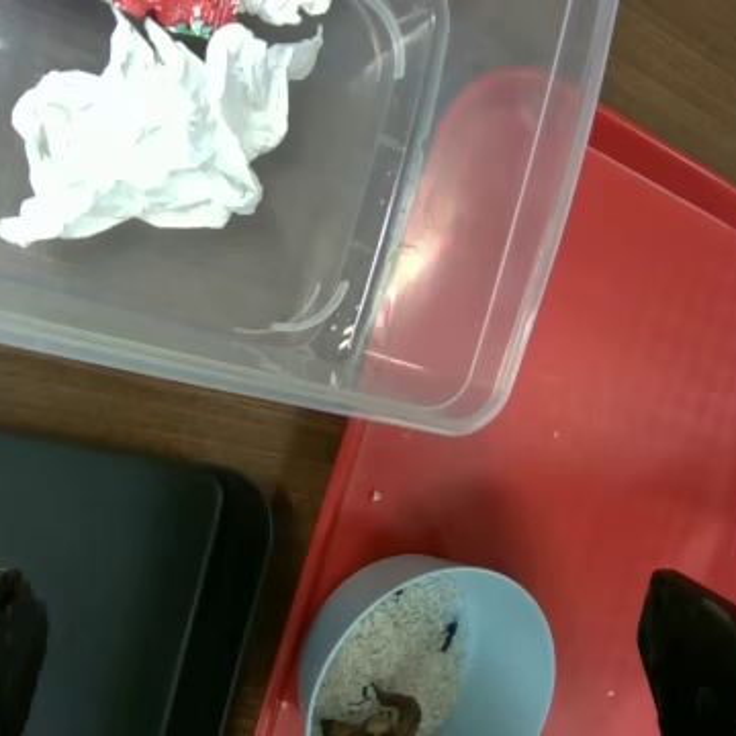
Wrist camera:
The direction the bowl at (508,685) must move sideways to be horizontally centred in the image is left.
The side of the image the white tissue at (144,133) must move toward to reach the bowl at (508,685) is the right.
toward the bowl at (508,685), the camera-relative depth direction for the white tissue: farther
